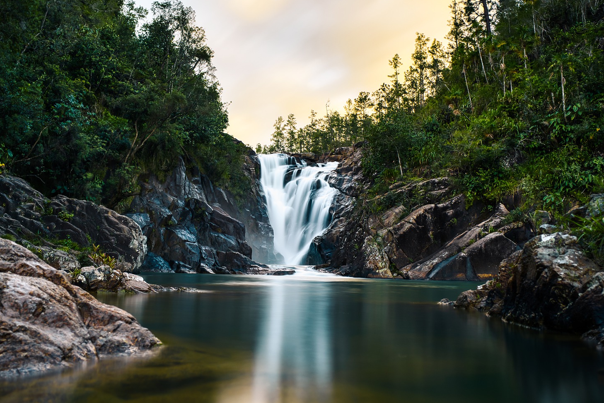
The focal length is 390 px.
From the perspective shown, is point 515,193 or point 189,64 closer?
point 515,193

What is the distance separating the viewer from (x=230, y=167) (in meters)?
33.0

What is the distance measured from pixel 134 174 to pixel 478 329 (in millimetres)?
21081

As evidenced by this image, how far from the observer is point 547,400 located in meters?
3.30

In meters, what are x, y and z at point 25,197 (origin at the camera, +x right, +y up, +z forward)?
(-9.63, 0.11, 13.55)

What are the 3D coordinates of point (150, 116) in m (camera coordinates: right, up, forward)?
(-9.26, 5.20, 23.90)

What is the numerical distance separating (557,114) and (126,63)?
25315 millimetres

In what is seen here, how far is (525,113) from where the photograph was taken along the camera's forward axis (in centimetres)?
2223

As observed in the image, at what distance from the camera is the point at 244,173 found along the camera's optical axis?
34.6m

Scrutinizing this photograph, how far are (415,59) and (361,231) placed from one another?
30933mm

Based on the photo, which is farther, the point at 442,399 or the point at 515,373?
the point at 515,373

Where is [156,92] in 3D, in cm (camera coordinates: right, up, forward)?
(-912, 686, 2465)

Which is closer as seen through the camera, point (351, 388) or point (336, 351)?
point (351, 388)

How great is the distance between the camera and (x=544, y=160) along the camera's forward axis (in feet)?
64.5

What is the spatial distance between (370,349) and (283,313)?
372cm

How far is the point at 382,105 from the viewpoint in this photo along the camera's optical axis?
48652 millimetres

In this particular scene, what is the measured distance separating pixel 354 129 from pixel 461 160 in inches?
1412

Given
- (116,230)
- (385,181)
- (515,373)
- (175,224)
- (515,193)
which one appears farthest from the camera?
(385,181)

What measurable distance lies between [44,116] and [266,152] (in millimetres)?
57513

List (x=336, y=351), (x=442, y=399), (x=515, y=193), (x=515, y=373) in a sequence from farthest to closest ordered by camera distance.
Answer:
1. (x=515, y=193)
2. (x=336, y=351)
3. (x=515, y=373)
4. (x=442, y=399)

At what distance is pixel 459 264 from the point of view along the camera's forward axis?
720 inches

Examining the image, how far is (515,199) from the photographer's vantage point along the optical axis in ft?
64.2

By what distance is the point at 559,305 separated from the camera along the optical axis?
633 centimetres
